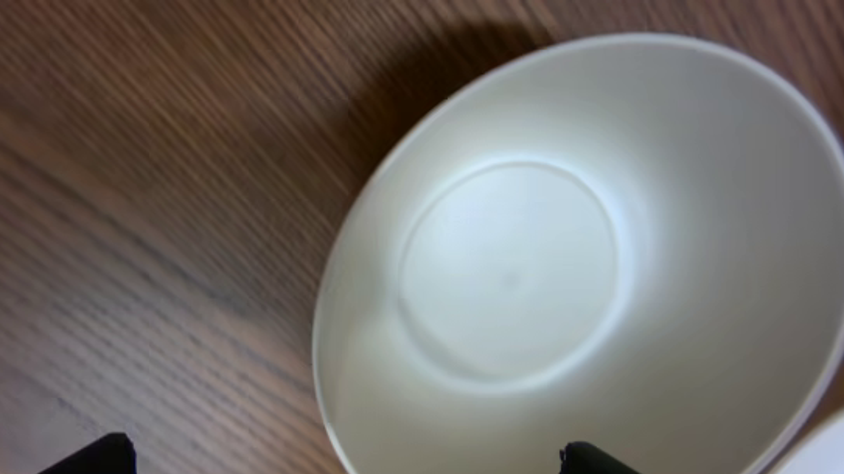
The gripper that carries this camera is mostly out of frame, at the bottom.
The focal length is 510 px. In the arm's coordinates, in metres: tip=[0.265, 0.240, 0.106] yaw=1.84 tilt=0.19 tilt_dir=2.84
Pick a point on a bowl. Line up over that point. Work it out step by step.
Bowl: pixel (585, 282)
Going straight down, the gripper lands at: (319, 281)
Offset right in the picture ≈ 0.114 m
Offset up in the picture ≈ -0.003 m
Picture right, in the arm's axes = (cos(yaw), sin(yaw)) = (cos(1.84), sin(1.84)) = (-0.266, 0.964)
Picture up, in the arm's axes = (-sin(yaw), cos(yaw)) = (-0.964, -0.266)
Move = offset right × picture right + offset up × picture up = 0.114 × (-0.266, 0.964) + (-0.003) × (-0.964, -0.266) = (-0.027, 0.111) m
Goal = tip + move = (0.265, 0.240) + (-0.027, 0.111) = (0.238, 0.351) m
Distance to move = √((-0.027)² + 0.111²) = 0.114 m
Lined up before the move (within 0.02 m)? 0.114 ≥ 0.02, so no
